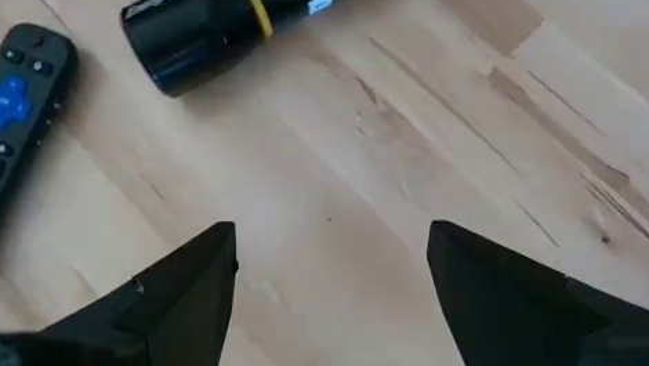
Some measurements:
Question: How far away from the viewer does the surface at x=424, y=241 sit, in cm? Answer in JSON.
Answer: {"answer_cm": 22.5}

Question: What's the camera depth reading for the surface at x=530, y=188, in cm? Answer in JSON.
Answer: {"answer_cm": 22.7}

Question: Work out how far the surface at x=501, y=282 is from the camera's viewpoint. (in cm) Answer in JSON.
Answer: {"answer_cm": 7.9}

